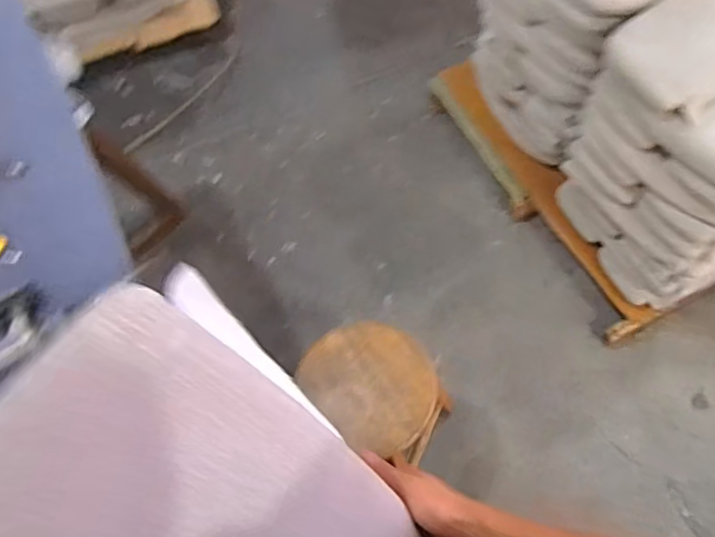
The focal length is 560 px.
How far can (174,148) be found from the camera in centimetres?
200.4

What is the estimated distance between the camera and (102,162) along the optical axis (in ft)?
6.19

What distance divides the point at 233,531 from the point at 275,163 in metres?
1.69

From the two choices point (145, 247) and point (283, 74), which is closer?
point (145, 247)

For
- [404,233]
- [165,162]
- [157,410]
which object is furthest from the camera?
[165,162]

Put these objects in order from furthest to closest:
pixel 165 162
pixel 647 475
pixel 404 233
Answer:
pixel 165 162 > pixel 404 233 > pixel 647 475

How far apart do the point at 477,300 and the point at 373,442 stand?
27.41 inches

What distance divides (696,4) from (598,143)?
313mm

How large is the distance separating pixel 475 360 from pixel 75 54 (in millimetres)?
1614

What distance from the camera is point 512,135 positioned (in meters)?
1.68

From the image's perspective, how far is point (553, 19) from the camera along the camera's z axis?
1321 millimetres

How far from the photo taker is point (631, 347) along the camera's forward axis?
4.709 ft

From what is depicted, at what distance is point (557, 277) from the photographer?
1628 millimetres

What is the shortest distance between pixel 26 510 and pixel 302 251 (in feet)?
4.88

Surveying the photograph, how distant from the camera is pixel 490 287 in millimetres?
1596

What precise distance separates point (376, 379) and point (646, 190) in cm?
72.6

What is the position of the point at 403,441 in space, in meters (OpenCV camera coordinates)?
(0.089, 0.322, 1.002)

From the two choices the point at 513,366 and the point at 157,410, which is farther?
the point at 513,366

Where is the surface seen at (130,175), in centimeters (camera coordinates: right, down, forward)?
(-68.1, -27.4, 189.1)

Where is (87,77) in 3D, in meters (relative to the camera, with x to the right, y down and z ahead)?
(-0.889, -0.630, 2.137)

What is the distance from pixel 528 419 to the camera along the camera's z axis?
139.9cm

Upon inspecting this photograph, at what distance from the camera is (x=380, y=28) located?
219.5 cm
